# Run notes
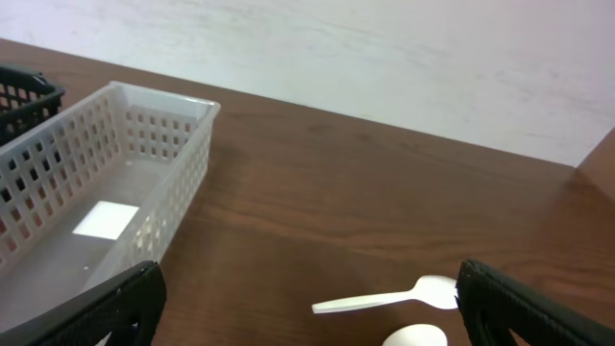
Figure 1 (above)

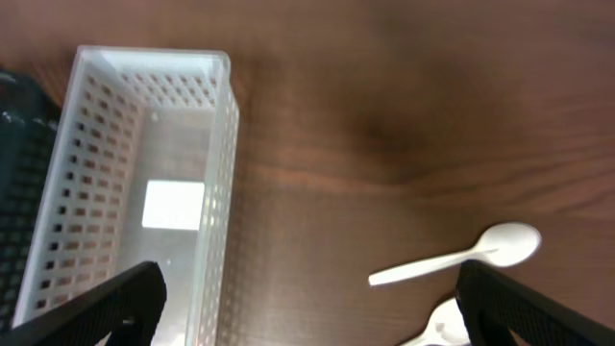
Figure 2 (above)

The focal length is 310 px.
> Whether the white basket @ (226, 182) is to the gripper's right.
No.
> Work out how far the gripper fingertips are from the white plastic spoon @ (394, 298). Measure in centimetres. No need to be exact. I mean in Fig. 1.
About 23 centimeters.
